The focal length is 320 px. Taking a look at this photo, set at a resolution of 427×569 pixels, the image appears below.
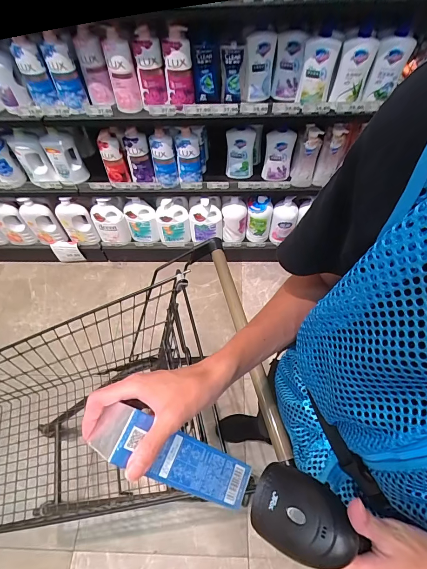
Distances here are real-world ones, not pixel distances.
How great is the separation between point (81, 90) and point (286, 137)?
0.73 meters

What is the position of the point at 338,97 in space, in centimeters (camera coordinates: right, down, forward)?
(41.9, -62.7, 107.8)

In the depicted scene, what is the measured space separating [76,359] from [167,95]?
2.863ft

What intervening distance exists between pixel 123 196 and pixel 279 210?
2.329 feet

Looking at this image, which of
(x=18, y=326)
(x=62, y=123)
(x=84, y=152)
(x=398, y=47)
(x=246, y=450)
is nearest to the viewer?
(x=398, y=47)

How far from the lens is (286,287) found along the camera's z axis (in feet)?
1.33

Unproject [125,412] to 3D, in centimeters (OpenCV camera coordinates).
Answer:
(-7.8, 11.3, 28.4)

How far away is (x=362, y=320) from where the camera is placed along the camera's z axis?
0.832 ft

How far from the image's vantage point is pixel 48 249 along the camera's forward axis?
1.66 m

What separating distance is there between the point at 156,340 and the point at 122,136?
0.77m

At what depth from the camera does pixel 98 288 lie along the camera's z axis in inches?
64.65

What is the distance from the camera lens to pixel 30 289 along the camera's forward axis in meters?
1.67

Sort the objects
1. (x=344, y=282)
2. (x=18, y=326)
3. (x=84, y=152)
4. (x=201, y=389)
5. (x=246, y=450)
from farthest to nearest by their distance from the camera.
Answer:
(x=18, y=326)
(x=84, y=152)
(x=246, y=450)
(x=201, y=389)
(x=344, y=282)

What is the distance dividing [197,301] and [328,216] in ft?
4.50

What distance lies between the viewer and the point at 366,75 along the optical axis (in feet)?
3.36

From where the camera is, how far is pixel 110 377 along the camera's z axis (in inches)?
40.76

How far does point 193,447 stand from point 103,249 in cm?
149.1

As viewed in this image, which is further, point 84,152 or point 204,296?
point 204,296

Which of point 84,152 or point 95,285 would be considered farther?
point 95,285

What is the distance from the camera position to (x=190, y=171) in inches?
51.82

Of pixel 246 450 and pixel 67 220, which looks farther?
pixel 67 220

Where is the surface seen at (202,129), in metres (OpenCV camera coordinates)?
(-0.045, -0.616, 1.274)

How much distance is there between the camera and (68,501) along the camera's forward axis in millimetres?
836
